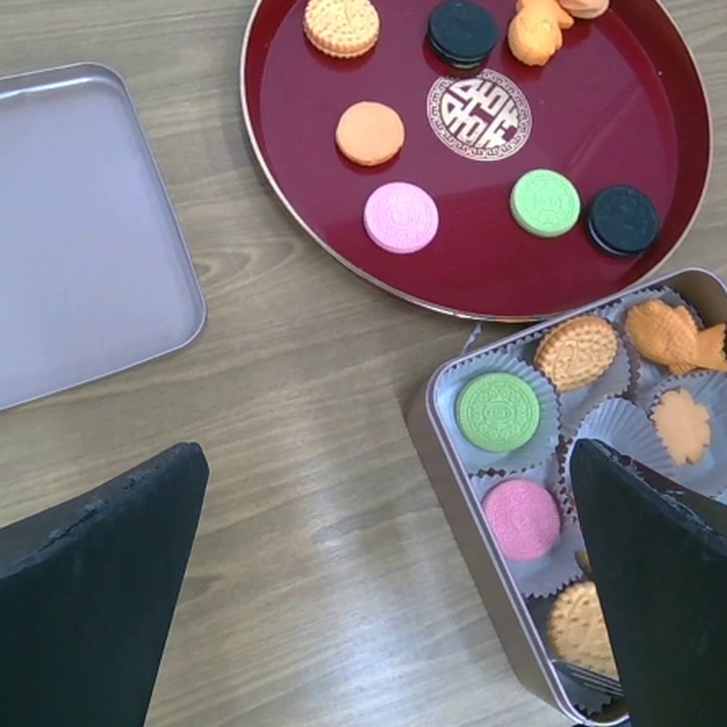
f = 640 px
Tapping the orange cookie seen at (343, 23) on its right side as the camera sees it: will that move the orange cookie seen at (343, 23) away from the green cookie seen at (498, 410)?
yes

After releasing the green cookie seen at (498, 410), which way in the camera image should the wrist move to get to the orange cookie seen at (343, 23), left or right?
left

